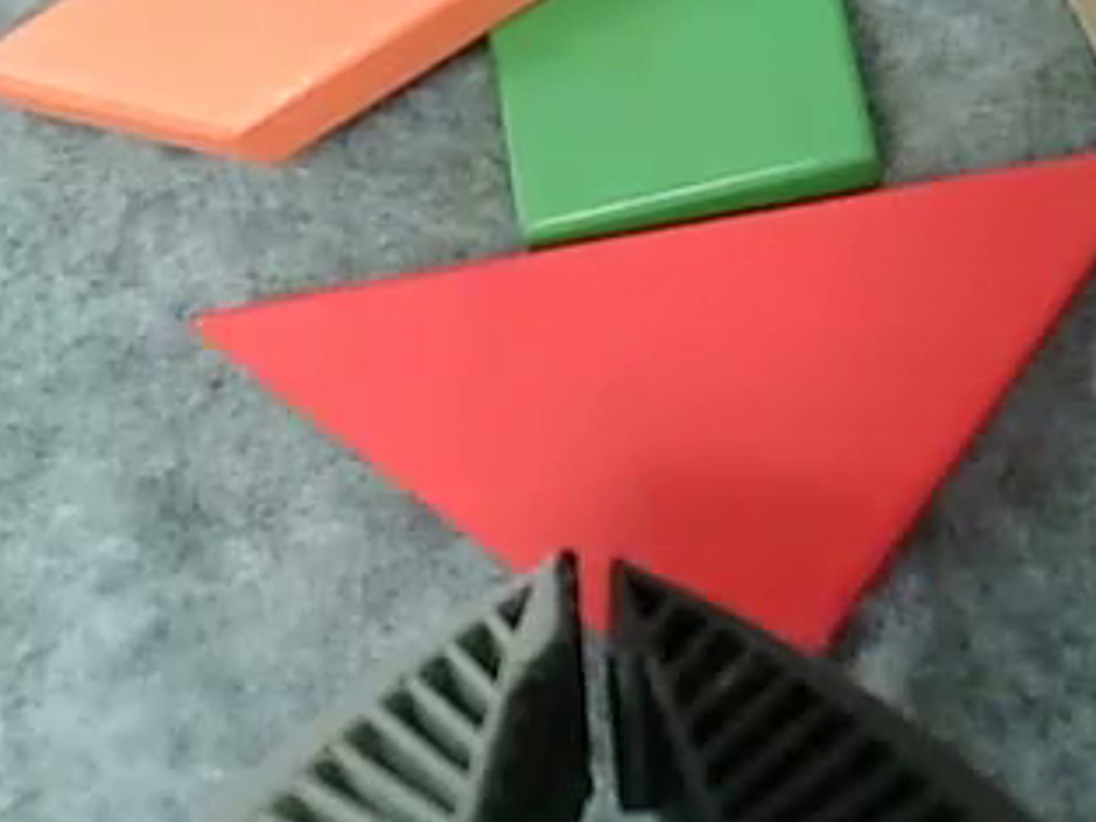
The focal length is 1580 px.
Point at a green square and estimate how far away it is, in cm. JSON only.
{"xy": [681, 89], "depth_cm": 16.0}
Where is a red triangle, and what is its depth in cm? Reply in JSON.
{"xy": [719, 404], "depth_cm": 15.0}
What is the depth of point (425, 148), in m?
0.170
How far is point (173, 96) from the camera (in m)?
0.162
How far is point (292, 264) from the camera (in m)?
0.168
